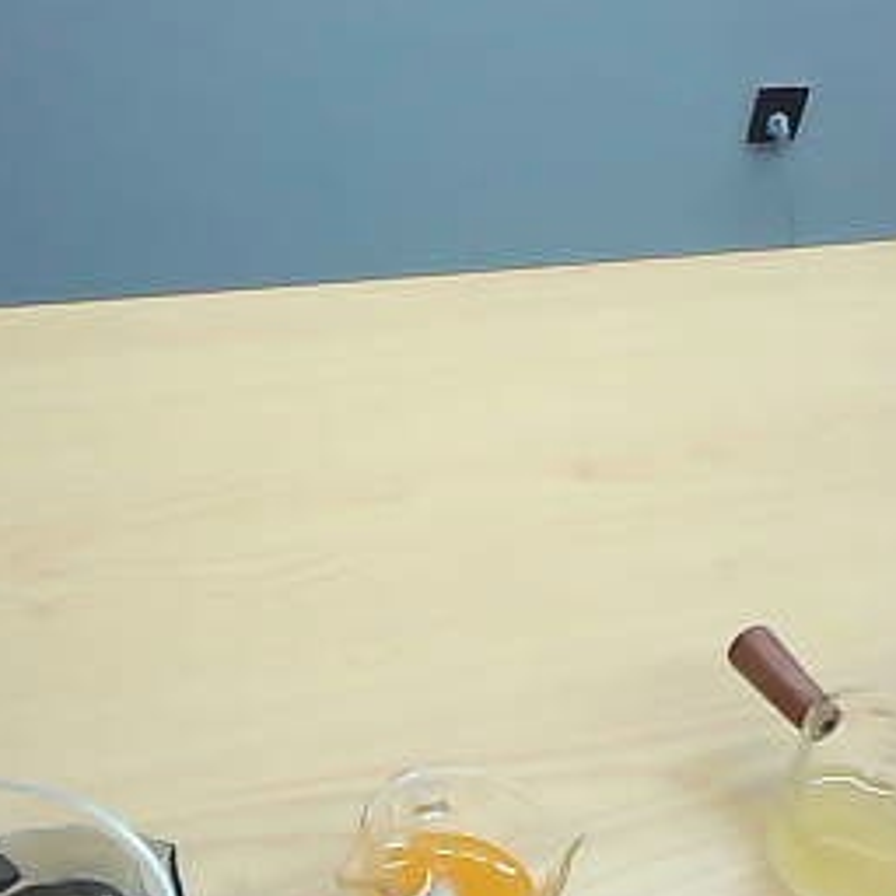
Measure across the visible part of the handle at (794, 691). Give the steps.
Actual size ≈ 4.6 cm
Edge pixels: (739, 636), (830, 727)
Size in pixels = √((830 - 739)² + (727 - 636)²) = 129 px
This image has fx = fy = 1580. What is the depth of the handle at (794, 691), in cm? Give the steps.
Distance from the camera = focal length · actual size / size in pixels = 1580 · 4.6 / 129 = 56.3 cm
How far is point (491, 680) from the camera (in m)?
0.602
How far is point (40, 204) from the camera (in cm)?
195.6
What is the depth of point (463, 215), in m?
2.270
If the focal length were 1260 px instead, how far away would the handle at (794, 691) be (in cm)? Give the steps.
Distance from the camera = focal length · actual size / size in pixels = 1260 · 4.6 / 129 = 44.9 cm
